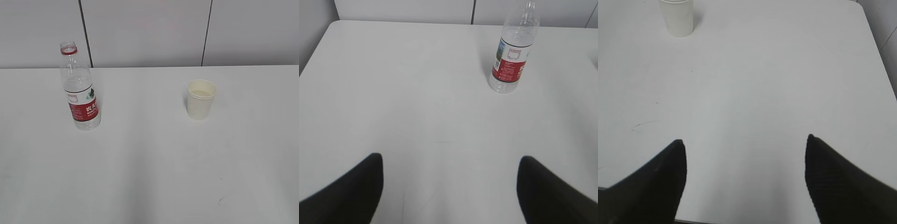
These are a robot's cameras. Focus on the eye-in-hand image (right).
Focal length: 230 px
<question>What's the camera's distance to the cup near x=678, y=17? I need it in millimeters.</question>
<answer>Maybe 437 mm.</answer>
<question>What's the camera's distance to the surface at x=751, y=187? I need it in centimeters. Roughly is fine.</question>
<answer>The camera is 31 cm from the surface at x=751, y=187.</answer>
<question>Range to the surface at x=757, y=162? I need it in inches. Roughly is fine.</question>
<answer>13 in from the camera.</answer>
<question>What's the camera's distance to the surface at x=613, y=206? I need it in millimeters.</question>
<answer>Maybe 66 mm.</answer>
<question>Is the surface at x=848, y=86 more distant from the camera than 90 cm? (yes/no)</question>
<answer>No.</answer>
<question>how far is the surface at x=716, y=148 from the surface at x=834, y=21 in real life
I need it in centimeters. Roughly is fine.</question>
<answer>The distance is about 44 cm.</answer>
